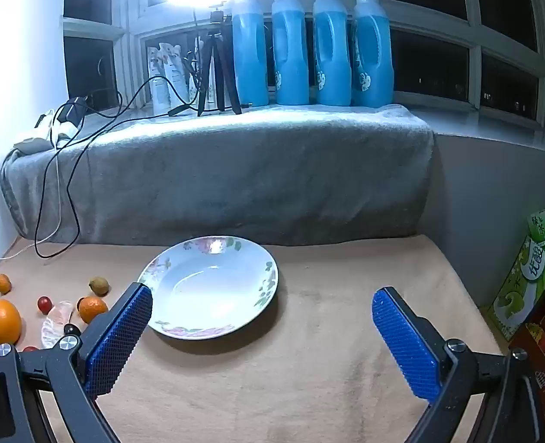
is the grey-towelled ledge at pixel (x=216, y=163) closer than 20 centimeters to the camera
nope
dist the grey-towelled ledge at pixel (x=216, y=163) to the spot at pixel (x=256, y=201)?
approx. 7.9 centimeters
How far into the scene is the spot at pixel (x=245, y=274), counting from the camera?
approx. 34.1 centimeters
